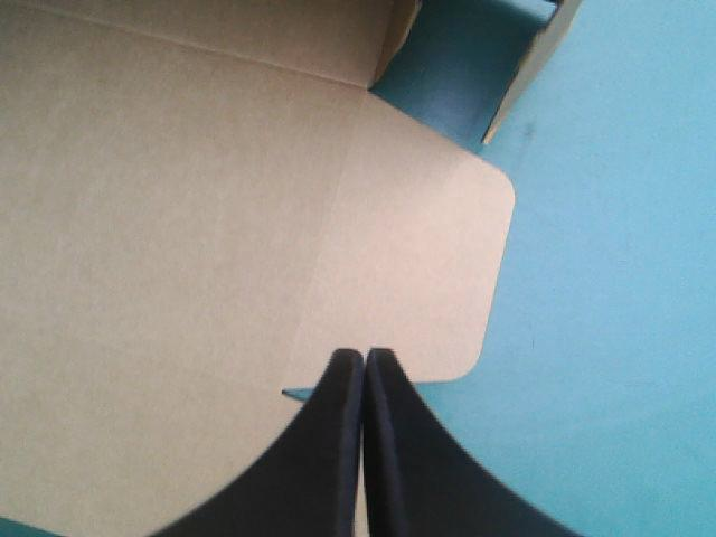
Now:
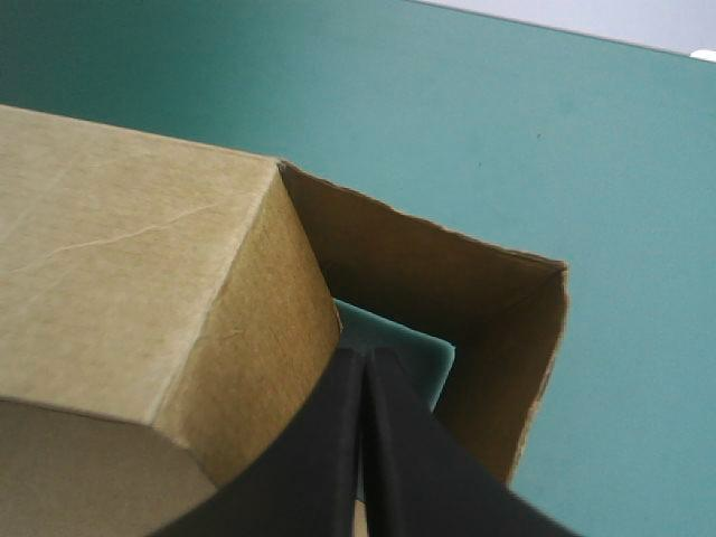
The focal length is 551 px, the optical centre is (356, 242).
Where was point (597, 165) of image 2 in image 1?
out of view
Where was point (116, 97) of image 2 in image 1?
out of view
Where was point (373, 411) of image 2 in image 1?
on the gripper
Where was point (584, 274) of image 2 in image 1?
out of view
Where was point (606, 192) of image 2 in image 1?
out of view
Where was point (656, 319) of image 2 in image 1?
out of view
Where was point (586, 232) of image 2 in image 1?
out of view
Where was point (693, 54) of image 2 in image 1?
out of view
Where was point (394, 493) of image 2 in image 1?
on the gripper
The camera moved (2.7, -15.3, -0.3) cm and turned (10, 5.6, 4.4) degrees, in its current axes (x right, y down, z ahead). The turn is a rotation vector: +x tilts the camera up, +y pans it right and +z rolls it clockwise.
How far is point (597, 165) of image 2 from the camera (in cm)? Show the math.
Match in image 1: out of view, so can't triangulate
Estimated depth ≈ 41.4 cm
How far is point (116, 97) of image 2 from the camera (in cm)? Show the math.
Match in image 1: out of view, so can't triangulate
Estimated depth ≈ 40.2 cm
